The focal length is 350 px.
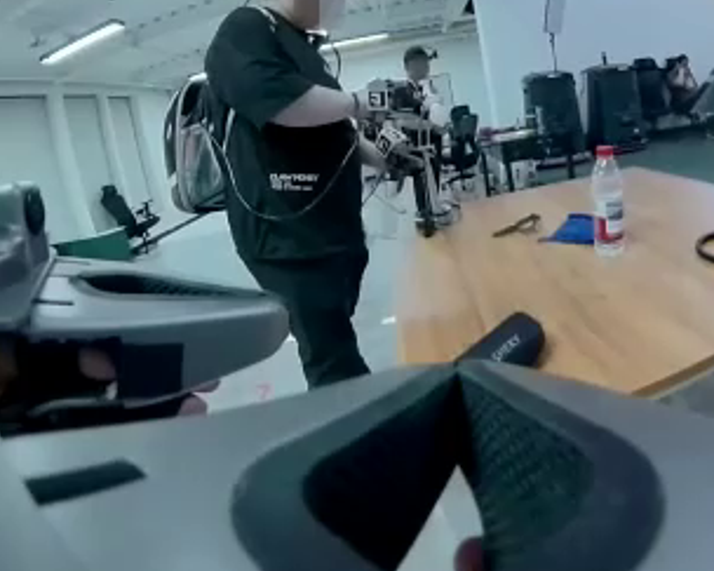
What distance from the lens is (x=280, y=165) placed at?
31.43 inches

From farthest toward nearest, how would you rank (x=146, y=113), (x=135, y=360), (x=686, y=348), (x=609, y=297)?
(x=146, y=113)
(x=609, y=297)
(x=686, y=348)
(x=135, y=360)

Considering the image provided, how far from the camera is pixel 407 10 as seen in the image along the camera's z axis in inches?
157.02

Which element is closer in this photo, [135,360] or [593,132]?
[135,360]

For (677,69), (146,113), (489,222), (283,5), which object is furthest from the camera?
(146,113)

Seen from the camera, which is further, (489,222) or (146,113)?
(146,113)

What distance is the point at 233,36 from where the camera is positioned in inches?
27.12

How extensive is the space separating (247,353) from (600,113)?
431.9cm

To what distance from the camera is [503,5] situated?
9.057 feet

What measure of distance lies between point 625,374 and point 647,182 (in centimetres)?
95.1

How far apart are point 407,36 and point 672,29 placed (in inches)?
150.36

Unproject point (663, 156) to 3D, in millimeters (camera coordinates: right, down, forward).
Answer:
(3223, -1229, 2684)

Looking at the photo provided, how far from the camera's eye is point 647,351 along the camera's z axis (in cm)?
37.9

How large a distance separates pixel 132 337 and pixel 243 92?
29.06 inches

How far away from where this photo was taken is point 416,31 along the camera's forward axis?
4.094 m

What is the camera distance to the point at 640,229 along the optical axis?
2.151 feet

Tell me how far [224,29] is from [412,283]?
28.97 inches

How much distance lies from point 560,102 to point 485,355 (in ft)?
12.260

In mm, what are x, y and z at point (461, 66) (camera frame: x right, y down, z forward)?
(1392, -3082, 4238)

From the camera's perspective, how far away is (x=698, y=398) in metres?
0.949

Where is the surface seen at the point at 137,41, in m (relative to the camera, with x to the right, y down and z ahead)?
(-3.026, -2.855, 3.721)

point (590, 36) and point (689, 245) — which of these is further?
point (590, 36)

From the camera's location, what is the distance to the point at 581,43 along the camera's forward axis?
2879mm
